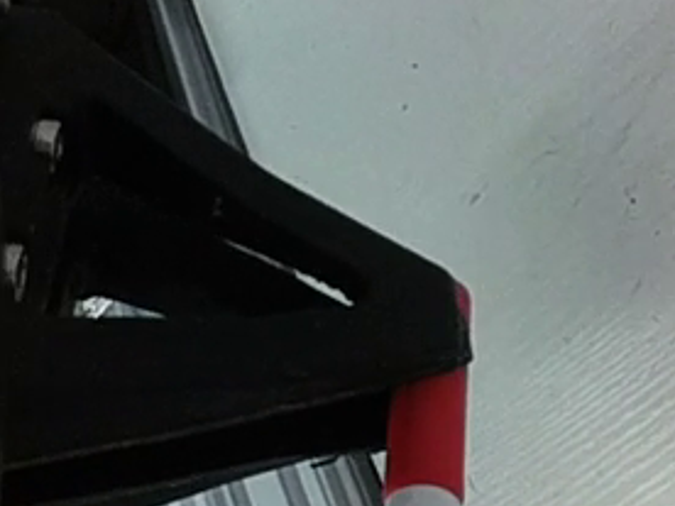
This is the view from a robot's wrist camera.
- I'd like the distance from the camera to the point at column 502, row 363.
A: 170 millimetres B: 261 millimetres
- B
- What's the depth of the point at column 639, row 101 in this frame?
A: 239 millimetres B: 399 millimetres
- A
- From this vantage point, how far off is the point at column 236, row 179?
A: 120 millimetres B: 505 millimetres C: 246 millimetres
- A
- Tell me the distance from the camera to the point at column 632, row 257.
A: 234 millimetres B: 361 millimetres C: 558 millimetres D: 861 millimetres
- A
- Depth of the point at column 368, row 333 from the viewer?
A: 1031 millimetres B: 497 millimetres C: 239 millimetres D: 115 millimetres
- D
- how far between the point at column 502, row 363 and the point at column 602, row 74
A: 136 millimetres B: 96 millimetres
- B
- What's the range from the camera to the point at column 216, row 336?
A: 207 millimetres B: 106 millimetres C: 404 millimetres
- B
